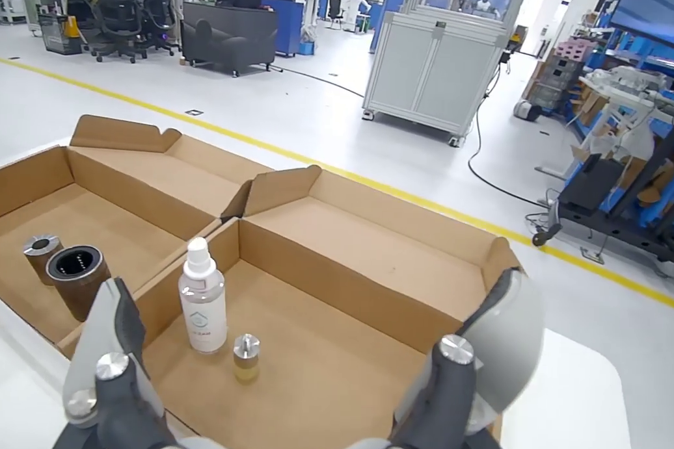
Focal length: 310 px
To grasp the bottle, the gripper must open about 39mm.
The distance between the lens and the bottle is 279mm.
